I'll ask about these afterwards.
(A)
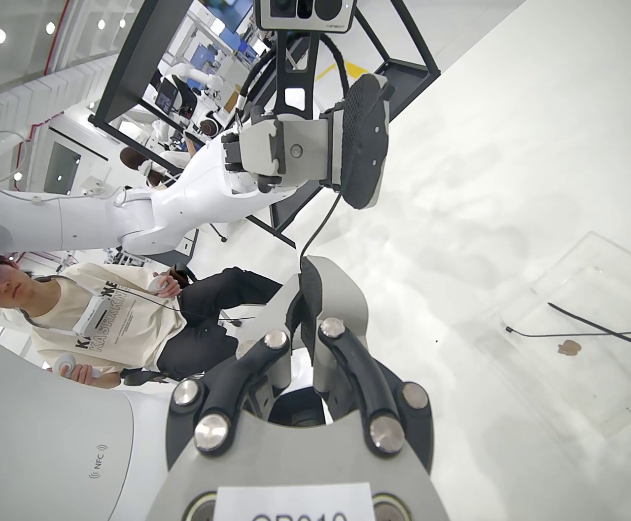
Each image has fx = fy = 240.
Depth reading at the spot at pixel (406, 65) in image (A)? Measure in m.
0.756 m
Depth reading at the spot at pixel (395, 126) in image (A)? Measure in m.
0.394 m
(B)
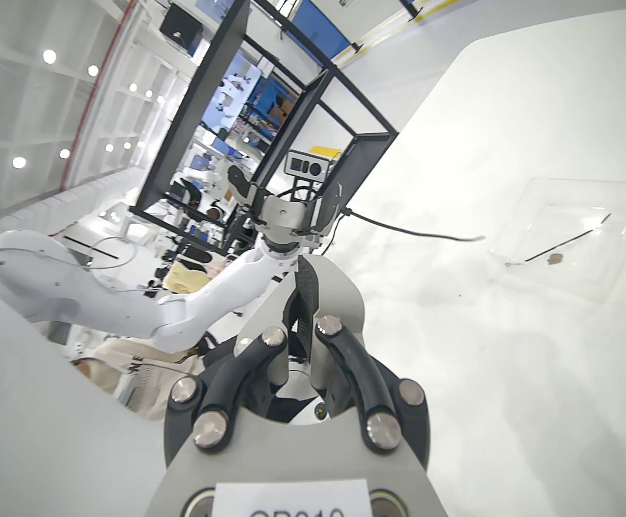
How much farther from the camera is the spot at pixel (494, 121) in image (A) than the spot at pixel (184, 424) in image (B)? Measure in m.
0.207 m
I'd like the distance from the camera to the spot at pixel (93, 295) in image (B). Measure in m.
0.385 m
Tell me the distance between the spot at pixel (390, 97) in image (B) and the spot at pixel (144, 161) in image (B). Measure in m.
4.718 m
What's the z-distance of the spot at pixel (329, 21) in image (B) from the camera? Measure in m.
3.212 m
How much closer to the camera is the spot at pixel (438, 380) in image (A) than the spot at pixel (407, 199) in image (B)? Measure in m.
0.205 m
